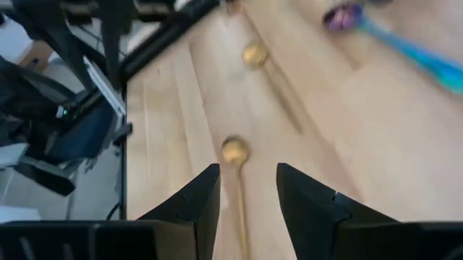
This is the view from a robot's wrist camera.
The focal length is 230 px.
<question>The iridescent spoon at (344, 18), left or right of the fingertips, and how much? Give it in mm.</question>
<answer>right by 139</answer>
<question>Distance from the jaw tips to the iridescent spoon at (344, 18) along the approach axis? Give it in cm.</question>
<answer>24.1</answer>
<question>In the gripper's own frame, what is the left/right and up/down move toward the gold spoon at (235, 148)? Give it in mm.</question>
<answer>left by 4, then down by 71</answer>
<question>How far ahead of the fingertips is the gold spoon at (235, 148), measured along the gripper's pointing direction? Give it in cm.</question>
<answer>17.9</answer>
